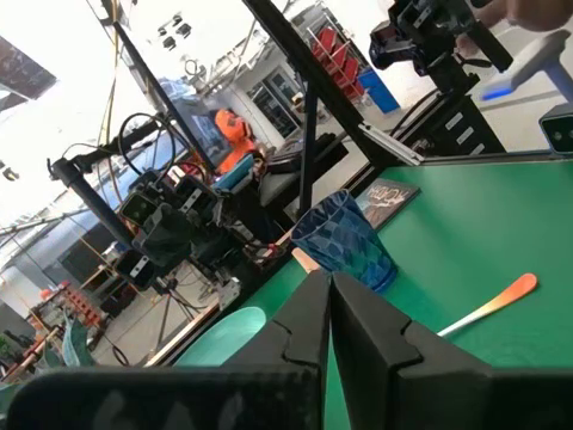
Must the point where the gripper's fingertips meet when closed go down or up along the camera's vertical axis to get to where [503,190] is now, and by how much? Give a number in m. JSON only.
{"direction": "up", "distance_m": 0.045}

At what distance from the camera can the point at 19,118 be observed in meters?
3.70

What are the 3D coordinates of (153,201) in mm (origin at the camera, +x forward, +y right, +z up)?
(599, -205, 21)

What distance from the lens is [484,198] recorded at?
0.40 metres

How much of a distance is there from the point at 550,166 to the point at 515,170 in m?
0.04

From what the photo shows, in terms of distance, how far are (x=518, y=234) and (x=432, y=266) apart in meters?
0.08

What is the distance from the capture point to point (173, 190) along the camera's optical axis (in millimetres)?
625

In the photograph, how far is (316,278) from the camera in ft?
0.32

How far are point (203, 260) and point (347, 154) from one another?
0.37 metres

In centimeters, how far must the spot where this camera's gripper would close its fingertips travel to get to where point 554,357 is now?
20.5

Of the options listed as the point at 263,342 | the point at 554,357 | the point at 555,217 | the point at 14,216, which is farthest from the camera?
the point at 14,216

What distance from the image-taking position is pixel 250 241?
770 millimetres

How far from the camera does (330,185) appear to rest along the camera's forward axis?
2.502 feet

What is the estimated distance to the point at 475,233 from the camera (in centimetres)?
37.0

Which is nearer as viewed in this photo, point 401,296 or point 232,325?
point 401,296

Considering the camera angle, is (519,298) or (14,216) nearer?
(519,298)

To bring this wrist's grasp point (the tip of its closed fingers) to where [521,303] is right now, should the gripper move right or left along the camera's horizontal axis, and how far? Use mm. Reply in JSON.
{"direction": "right", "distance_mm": 158}

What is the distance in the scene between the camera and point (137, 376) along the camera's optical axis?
0.03m

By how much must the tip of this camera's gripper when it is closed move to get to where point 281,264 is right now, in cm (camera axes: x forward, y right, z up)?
(57.6, -2.2, -6.8)

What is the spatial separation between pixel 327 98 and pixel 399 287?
0.47 m

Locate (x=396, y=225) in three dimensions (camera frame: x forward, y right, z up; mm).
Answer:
(492, 141, -13)

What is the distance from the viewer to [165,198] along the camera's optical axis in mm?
616

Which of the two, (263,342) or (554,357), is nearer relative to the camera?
(263,342)

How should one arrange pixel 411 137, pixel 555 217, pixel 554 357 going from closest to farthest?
pixel 554 357 → pixel 555 217 → pixel 411 137

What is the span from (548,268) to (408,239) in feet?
0.56

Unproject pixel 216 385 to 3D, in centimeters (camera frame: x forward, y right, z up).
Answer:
(3.4, -0.6, -1.5)

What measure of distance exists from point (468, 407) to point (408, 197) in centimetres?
51.5
